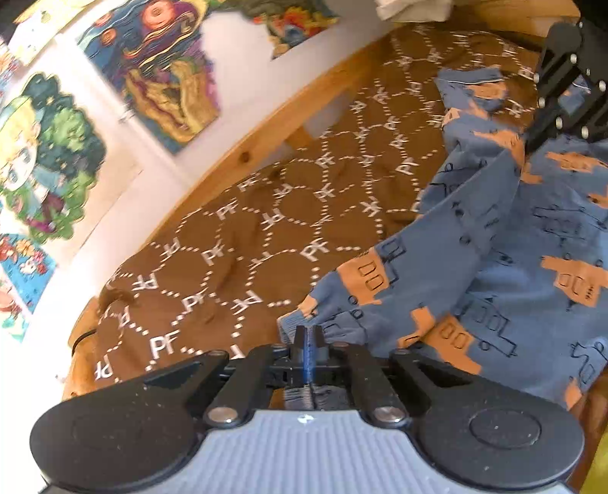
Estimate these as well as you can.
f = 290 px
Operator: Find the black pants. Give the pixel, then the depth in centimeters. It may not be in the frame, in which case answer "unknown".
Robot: unknown
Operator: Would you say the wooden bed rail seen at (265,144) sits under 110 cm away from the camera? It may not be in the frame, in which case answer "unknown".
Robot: Yep.
